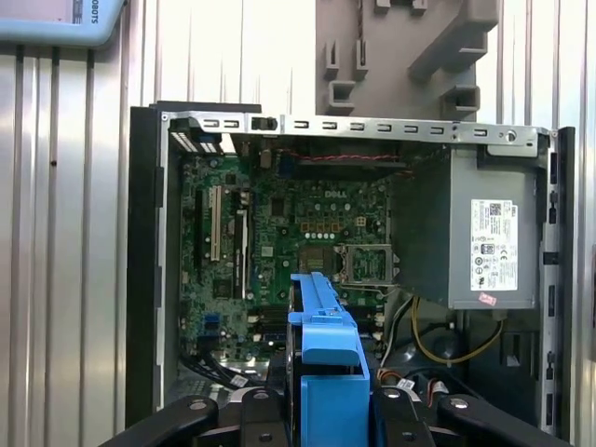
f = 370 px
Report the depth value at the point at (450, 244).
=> I'd estimate 312 mm.
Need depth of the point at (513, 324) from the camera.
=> Approximately 352 mm.
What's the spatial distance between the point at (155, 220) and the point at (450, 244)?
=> They're about 240 mm apart.
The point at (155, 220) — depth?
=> Close to 277 mm.
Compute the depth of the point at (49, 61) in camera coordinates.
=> The depth is 439 mm.
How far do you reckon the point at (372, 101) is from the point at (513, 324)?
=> Just about 297 mm.
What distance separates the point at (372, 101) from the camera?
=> The depth is 460 mm.
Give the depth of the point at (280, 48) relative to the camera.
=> That's 460 mm.
